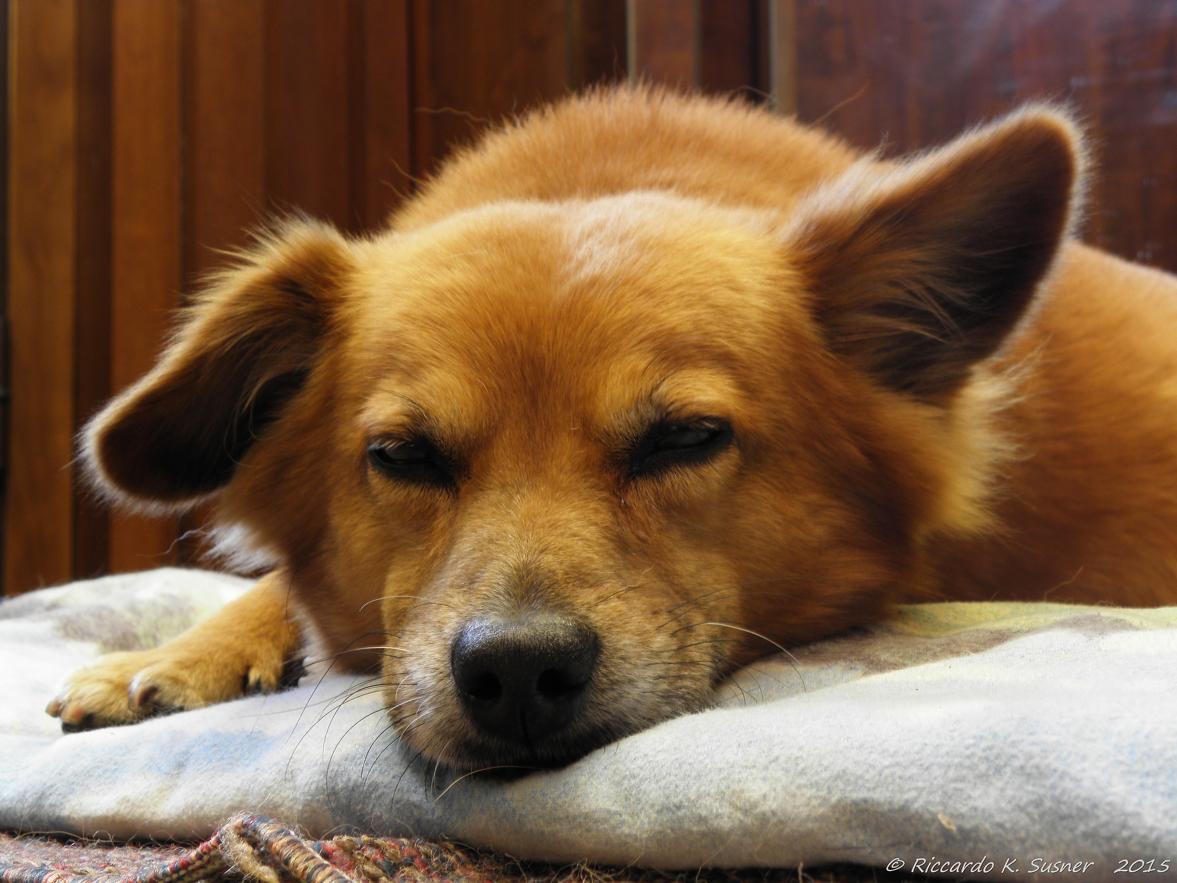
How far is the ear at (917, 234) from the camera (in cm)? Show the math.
Endpoints: (791, 250), (1084, 152)
Physical span ≈ 9.0 cm
Apparent span = √((1084 - 791)² + (250 - 152)²) = 309 px
Focal length ≈ 2240 px
Distance = focal length · physical span / apparent span = 2240 · 9.0 / 309 = 65.2 cm
